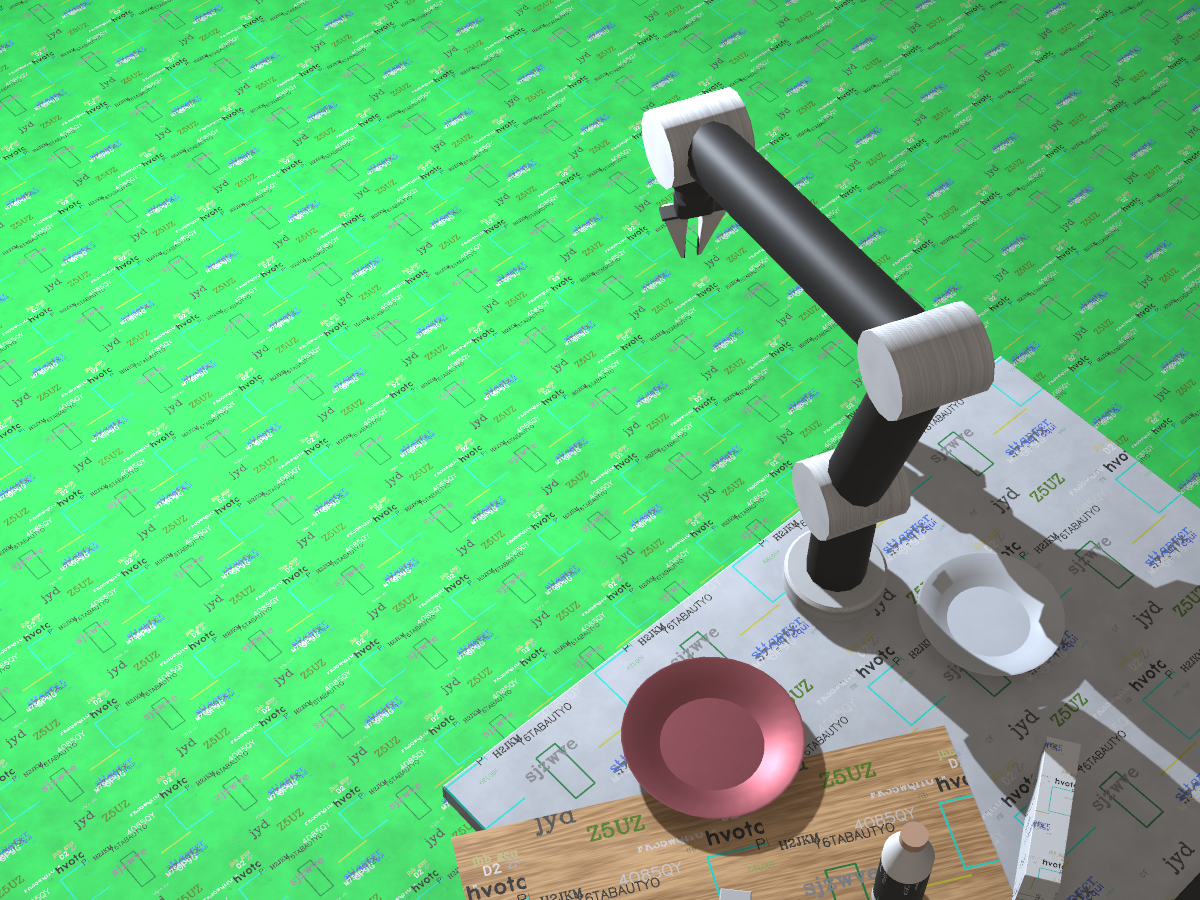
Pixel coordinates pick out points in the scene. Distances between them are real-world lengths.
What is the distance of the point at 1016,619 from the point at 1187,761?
26.2 centimetres

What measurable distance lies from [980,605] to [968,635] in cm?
4.8

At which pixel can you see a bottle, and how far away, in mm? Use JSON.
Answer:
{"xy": [904, 865], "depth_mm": 2271}

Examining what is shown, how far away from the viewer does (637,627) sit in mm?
3592

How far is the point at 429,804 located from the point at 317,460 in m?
0.720

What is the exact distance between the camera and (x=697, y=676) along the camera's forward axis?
253.0 cm

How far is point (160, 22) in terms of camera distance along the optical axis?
448.2 centimetres

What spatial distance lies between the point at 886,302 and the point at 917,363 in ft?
0.336

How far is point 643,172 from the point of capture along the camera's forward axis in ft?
13.905

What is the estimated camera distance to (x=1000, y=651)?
8.433ft

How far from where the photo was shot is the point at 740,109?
98.49 inches

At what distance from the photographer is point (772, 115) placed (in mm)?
4342

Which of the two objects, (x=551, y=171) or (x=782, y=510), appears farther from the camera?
(x=551, y=171)

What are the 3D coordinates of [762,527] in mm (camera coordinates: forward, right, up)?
(3721, 284, -136)

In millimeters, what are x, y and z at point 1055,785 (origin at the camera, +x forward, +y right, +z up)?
(2356, 505, -372)

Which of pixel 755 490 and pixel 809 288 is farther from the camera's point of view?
pixel 755 490

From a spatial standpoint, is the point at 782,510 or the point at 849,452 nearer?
the point at 849,452

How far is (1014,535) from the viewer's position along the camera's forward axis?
8.790 ft
